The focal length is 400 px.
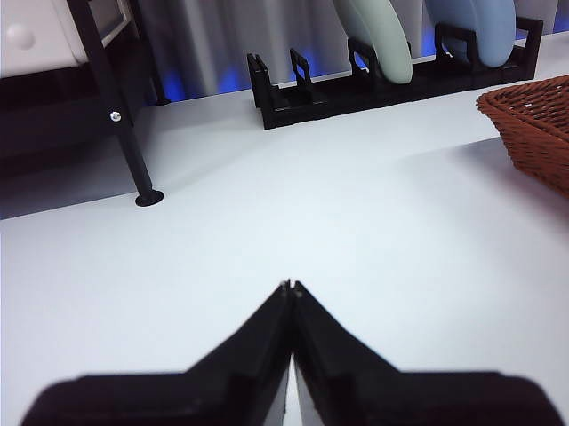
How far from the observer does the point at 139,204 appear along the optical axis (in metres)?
0.416

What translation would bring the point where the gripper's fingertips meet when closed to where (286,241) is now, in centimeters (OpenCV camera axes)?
(-0.4, -0.3, 20.2)

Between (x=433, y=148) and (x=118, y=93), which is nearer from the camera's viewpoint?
(x=118, y=93)

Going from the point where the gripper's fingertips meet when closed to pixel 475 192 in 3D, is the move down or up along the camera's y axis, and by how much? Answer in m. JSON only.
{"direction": "up", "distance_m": 0.046}

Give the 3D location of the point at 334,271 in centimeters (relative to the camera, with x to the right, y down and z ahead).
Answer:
(3.2, 4.3, 29.8)

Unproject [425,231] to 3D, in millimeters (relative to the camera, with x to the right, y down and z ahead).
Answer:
(107, 14, 323)

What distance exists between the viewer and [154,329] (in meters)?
0.272

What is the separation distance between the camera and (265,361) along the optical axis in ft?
0.270

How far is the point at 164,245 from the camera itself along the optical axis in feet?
1.155

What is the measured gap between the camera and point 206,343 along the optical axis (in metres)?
0.256

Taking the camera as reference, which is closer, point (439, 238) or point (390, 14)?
point (439, 238)

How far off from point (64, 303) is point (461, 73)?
0.571 meters

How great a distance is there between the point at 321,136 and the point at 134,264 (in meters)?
0.279

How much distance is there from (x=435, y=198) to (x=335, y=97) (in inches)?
10.27

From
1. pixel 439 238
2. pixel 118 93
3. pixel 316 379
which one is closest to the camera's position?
pixel 316 379

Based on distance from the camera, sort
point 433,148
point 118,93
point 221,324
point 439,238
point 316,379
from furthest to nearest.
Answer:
point 433,148 → point 118,93 → point 439,238 → point 221,324 → point 316,379

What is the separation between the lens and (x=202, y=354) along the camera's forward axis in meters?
0.250

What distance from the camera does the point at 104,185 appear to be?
464 mm

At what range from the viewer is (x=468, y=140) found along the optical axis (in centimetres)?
44.7

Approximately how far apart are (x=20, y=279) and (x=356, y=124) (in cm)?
40.1

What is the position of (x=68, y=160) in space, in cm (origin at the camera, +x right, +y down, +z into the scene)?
(-29.8, -7.1, 54.2)

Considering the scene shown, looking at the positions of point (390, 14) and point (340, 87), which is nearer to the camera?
point (390, 14)

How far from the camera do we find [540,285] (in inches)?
10.32

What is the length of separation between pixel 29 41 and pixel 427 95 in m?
0.473

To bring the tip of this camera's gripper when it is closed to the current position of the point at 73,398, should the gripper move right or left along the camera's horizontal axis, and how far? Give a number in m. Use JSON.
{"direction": "left", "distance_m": 0.028}

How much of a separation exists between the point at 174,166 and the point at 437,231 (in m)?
0.313

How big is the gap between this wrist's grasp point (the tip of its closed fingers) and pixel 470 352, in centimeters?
14.8
